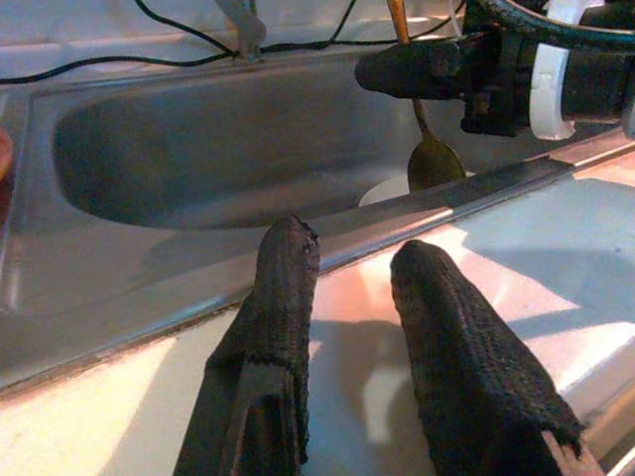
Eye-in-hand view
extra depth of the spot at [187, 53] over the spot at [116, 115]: 0.100 m.
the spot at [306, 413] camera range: 0.076 m.
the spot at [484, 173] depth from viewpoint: 0.198 m.
